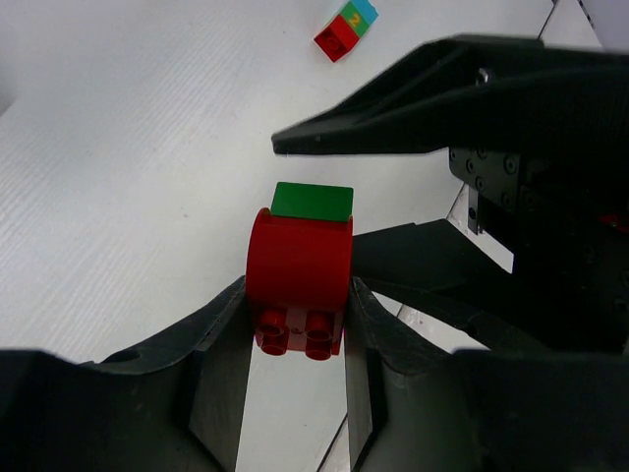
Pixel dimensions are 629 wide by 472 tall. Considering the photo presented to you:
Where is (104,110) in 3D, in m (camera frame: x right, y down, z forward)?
(-0.164, -0.104, 0.303)

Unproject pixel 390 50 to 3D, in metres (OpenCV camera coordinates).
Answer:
(0.092, -0.219, 0.437)

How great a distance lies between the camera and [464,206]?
50.1 centimetres

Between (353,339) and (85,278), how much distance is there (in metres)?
0.28

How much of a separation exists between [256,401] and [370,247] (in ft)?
0.84

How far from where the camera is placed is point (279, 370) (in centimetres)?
38.1

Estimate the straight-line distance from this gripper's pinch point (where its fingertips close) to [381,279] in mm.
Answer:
37

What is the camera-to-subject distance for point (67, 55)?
290 millimetres

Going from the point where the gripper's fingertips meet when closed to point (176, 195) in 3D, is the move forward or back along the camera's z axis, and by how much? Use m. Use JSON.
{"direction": "forward", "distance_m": 0.181}

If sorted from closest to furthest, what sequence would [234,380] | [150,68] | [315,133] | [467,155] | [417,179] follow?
[234,380], [315,133], [467,155], [150,68], [417,179]

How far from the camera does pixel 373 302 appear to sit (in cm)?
11.4

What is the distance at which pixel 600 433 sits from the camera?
30 mm

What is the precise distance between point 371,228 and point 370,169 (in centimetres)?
6.6

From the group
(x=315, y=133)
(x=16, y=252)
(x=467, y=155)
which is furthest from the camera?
(x=16, y=252)

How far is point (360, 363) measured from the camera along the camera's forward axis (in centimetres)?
8.4

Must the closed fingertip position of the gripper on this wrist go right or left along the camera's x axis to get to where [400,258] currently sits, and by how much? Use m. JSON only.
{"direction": "right", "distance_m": 0.045}

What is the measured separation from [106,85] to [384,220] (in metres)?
0.30

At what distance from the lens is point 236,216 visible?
1.169 feet

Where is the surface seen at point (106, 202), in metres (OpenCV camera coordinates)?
(-0.163, -0.032, 0.305)

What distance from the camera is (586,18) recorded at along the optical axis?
0.63m

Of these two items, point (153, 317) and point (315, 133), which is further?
point (153, 317)

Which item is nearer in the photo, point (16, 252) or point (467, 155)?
point (467, 155)

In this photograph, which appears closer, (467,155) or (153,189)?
(467,155)

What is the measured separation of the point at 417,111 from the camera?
11.6 cm

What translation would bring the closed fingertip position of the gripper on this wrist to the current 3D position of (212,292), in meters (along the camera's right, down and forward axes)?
(-0.083, 0.029, 0.198)

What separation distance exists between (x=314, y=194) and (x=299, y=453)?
34.1 centimetres

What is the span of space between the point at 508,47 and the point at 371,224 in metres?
0.31
